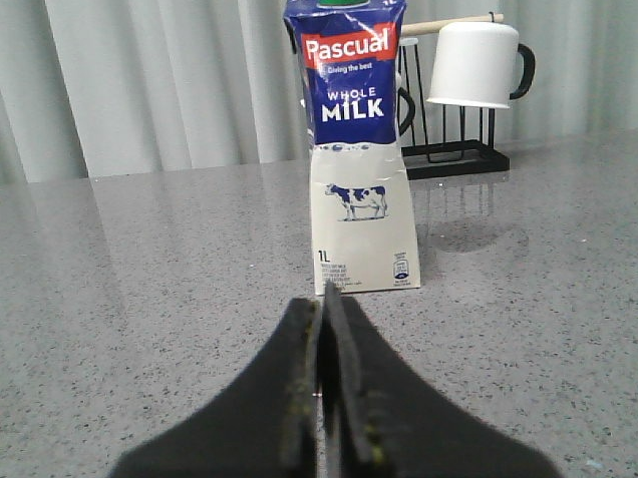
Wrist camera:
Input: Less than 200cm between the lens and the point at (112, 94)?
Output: Yes.
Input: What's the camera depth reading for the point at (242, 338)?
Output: 31.2cm.
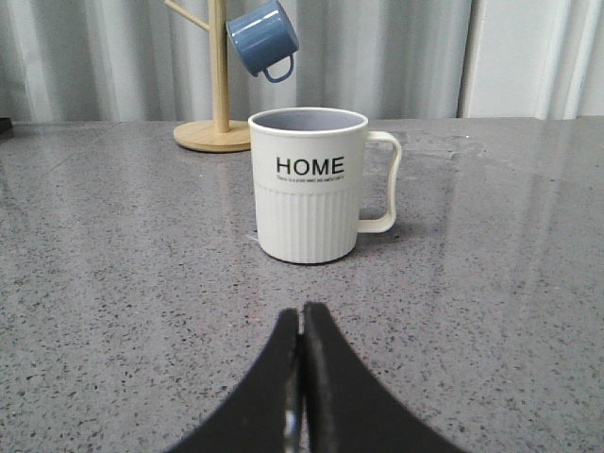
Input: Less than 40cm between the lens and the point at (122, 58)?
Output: No.
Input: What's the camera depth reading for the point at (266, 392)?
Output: 7.6cm.
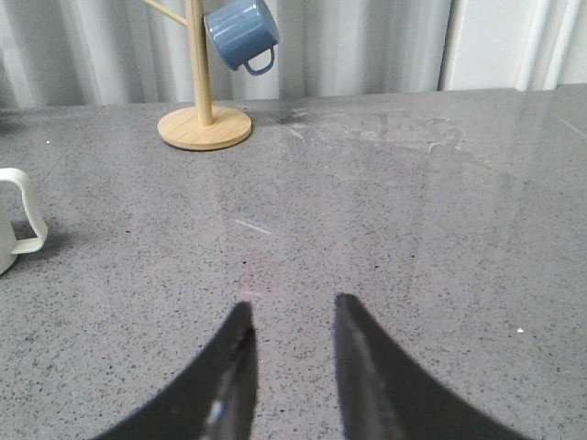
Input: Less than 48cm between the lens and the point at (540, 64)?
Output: No.
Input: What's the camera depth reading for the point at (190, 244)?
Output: 41.5cm.
